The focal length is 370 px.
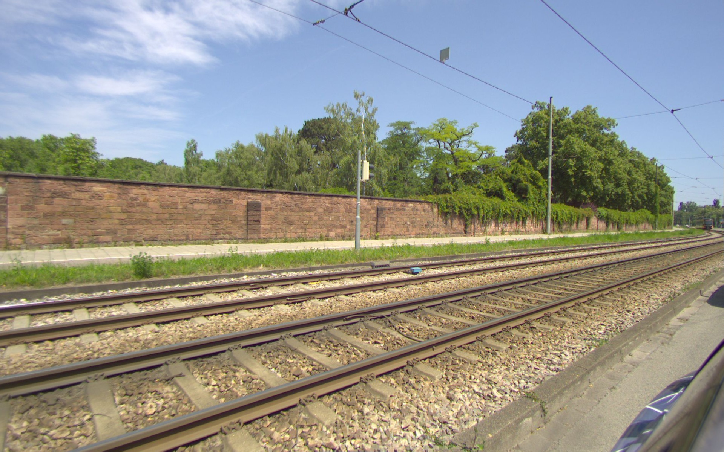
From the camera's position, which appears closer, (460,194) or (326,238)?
(326,238)

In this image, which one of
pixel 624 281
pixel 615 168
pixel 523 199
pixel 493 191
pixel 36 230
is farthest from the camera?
pixel 615 168

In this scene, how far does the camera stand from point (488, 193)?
28.4 m

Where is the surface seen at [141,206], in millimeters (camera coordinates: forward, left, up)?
(12209, 7040, 479)

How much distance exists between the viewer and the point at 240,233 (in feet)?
47.2

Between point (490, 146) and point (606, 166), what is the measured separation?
15.5m

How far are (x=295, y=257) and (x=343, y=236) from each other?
794cm

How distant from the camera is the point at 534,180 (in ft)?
104

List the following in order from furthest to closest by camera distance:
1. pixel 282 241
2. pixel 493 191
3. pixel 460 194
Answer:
pixel 493 191
pixel 460 194
pixel 282 241

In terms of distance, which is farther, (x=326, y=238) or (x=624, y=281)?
(x=326, y=238)

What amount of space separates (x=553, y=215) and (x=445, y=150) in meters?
17.5

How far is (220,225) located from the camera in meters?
13.9

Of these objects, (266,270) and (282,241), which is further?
(282,241)

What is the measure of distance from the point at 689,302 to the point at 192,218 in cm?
1355

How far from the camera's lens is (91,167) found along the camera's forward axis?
6430 centimetres

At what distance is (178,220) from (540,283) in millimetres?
11399

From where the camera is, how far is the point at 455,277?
951cm

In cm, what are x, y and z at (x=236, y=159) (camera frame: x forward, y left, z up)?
(6042, 1954, 959)

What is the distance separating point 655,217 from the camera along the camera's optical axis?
6766 centimetres

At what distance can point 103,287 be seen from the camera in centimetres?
662

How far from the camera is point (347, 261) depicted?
10.4m

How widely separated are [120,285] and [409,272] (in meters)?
6.63

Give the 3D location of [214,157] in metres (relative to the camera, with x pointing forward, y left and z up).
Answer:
(66.20, 25.18, 10.94)
